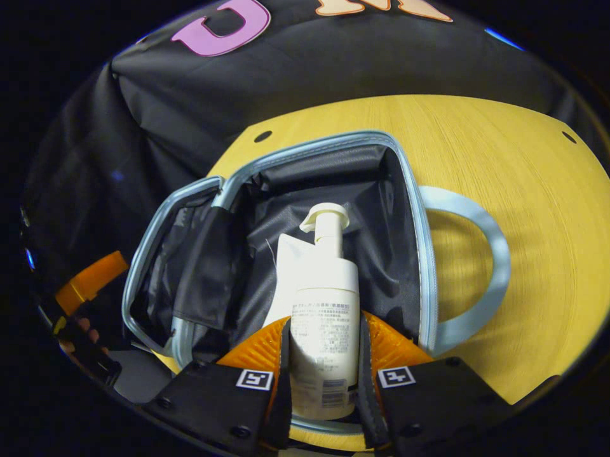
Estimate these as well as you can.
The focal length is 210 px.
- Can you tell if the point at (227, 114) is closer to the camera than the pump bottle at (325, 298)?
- No
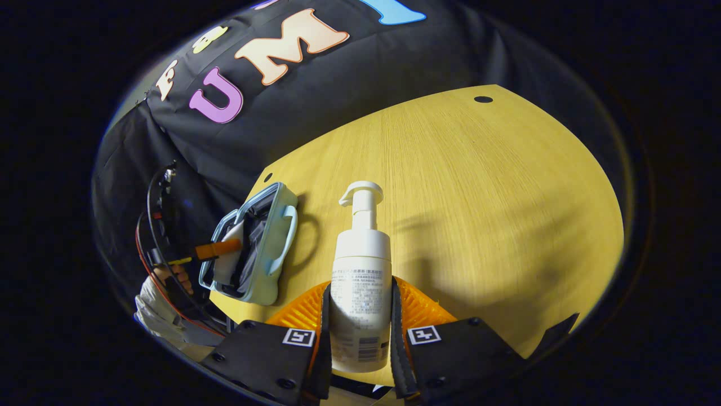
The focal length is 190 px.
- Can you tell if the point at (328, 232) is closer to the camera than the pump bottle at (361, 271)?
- No
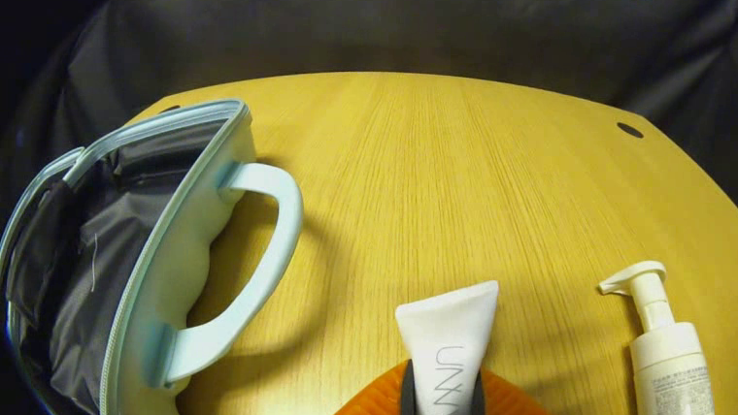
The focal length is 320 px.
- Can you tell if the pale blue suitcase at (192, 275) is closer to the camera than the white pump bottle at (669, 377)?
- No
